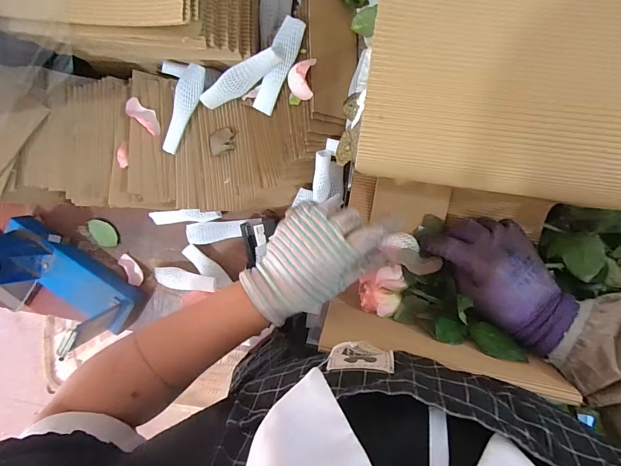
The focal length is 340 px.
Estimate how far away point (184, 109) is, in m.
0.368
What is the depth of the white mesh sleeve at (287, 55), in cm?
35.7
